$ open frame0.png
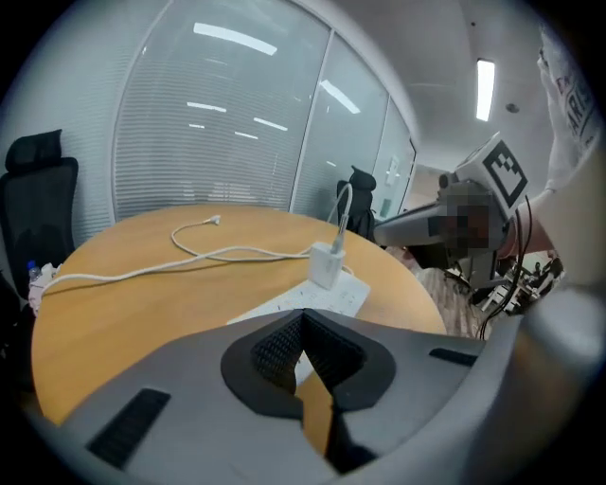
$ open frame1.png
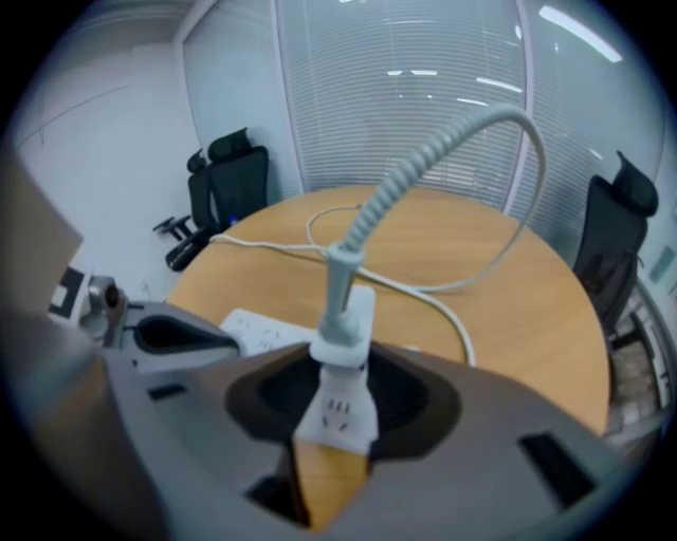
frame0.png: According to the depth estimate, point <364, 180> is one hundred six centimetres from the camera.
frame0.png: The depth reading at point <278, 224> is fifty-five centimetres.
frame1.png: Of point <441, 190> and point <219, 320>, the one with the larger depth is point <441, 190>.
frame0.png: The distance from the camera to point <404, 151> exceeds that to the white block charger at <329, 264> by one hundred sixty-nine centimetres.
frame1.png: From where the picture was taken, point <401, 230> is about thirty-four centimetres away.
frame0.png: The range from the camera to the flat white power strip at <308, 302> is eighteen centimetres.
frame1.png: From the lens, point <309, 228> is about thirty-eight centimetres away.
